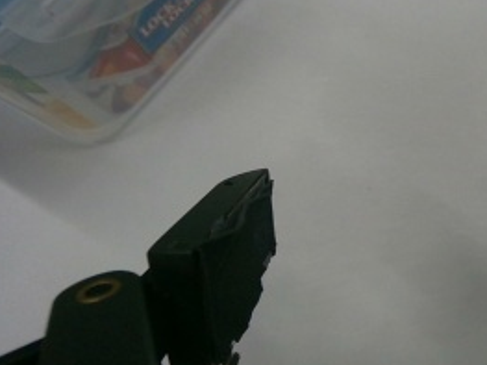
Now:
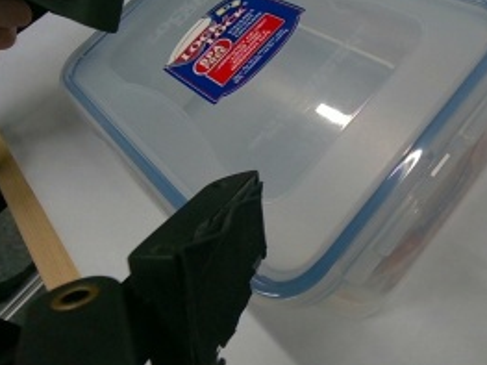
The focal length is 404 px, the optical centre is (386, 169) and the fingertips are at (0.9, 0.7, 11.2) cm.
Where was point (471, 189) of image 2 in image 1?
[219, 25]
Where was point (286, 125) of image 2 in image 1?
out of view
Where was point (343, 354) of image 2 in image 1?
[74, 179]
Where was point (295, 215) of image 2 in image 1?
out of view
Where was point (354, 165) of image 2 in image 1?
out of view
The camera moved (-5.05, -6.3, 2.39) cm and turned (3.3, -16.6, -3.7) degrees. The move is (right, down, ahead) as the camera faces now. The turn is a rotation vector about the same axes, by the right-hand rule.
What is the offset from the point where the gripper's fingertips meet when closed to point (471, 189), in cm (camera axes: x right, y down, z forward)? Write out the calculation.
Same point in image 1: (219, 25)
Lens distortion: small
Without the rotation = (219, 25) rotated by (-3.3, 16.6, 3.7) degrees = (354, 54)
Parallax in y = 54 - 189 = -135 px
Pixels from centre = 54 - 169 = -115 px
Depth = (focal length * move down - pixels from centre * move ahead) / parallax = (404 * (-6.3) - (-115) * 2.39) / (-135) = (-2545.2 - (-274.85)) / (-135) = -2270.35 / (-135) = 16.8 cm
Right of the camera = (x - centre x) * depth / focal length = (471 - 386) * 16.8 / 404 = 3.5 cm
Down from the camera = (y - centre y) * depth / focal length = (189 - 169) * 16.8 / 404 = 0.8 cm
Offset = (right, down, depth) - fingertips = (3.5, 0.8, 16.8) - (0.9, 0.7, 11.2) = (2.6, 0.1, 5.6) cm
Would the fingertips close on that exact spot? no
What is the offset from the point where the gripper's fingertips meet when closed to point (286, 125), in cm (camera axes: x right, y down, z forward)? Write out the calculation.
Same point in image 1: out of view, so can't triangulate
Estimated depth ~ 13.6 cm
Right of the camera = (x - centre x) * depth / focal length = (286 - 386) * 13.6 / 404 = -3.4 cm
Down from the camera = (y - centre y) * depth / focal length = (125 - 169) * 13.6 / 404 = -1.5 cm
Offset = (right, down, depth) - fingertips = (-3.4, -1.5, 13.6) - (0.9, 0.7, 11.2) = (-4.3, -2.2, 2.4) cm
Would the fingertips close on that exact spot? no
